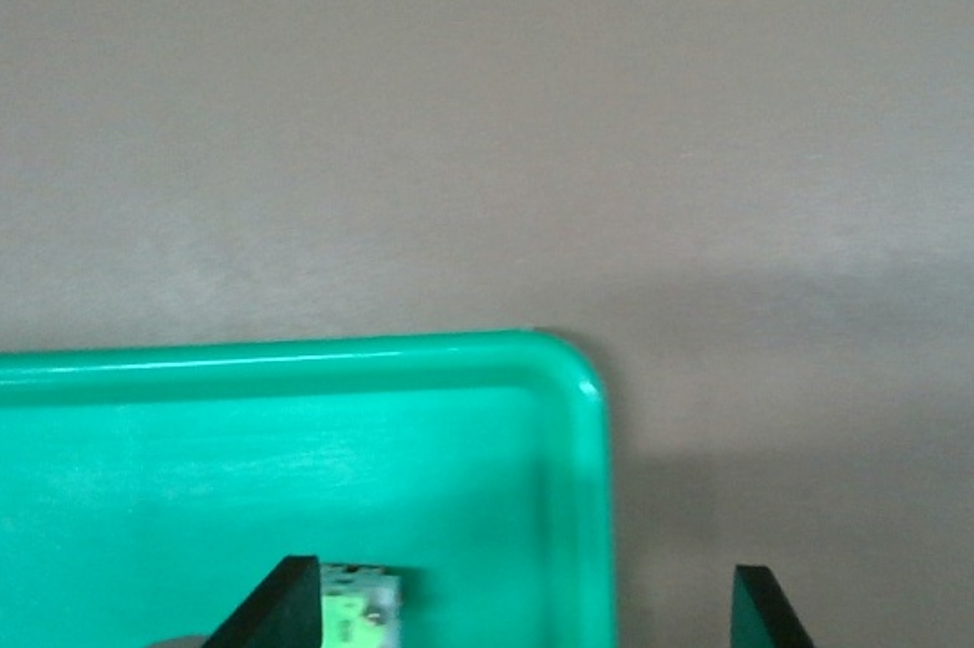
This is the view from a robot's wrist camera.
I want to touch the green tray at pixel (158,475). How should I move, in my own frame?
a: left by 14.1 cm, up by 0.4 cm and forward by 9.1 cm
b: right by 14.1 cm, up by 0.4 cm and forward by 9.1 cm
a

